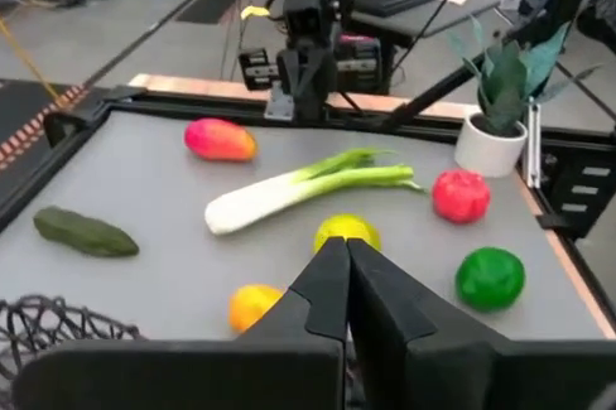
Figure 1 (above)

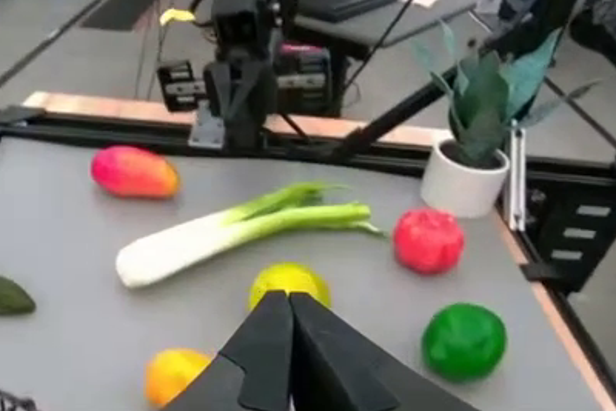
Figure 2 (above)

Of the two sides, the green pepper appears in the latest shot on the right.
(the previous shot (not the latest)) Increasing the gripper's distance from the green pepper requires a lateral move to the left.
